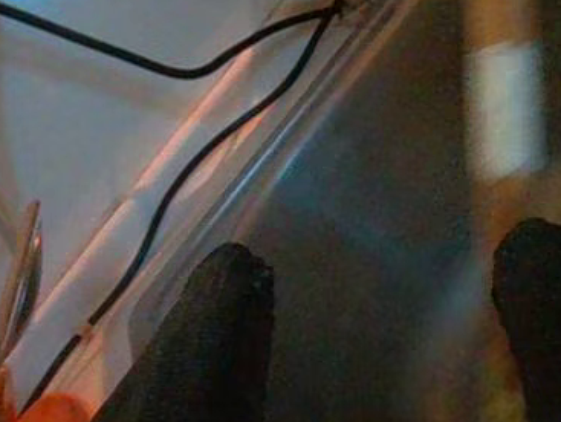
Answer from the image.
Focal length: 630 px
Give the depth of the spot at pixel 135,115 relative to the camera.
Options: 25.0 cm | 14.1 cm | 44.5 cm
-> 44.5 cm
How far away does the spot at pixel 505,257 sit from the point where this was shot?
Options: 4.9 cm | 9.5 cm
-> 9.5 cm
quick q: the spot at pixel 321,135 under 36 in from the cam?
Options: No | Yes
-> Yes
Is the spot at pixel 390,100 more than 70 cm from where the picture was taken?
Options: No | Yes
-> No
